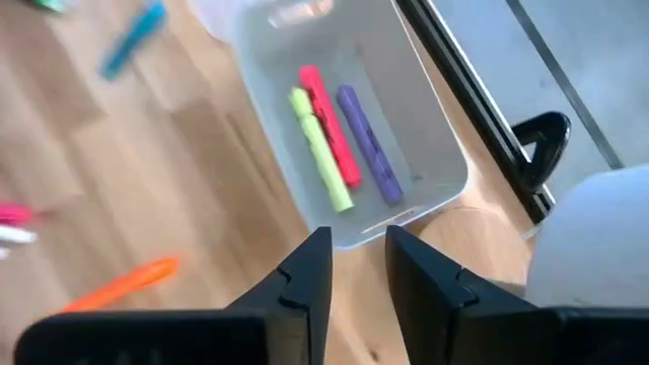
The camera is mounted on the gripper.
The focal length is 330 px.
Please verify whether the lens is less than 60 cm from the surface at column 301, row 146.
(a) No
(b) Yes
b
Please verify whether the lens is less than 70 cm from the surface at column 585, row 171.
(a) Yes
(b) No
b
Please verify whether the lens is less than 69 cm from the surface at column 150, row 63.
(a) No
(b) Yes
b
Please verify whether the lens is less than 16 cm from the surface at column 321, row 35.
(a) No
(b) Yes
a
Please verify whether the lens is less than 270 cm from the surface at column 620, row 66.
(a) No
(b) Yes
b
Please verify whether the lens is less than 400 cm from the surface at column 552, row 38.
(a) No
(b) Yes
b
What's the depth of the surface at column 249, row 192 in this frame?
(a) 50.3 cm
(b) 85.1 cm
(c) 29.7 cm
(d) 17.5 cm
c
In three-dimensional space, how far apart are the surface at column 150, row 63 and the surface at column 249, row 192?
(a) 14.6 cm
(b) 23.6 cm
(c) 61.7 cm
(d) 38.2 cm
a
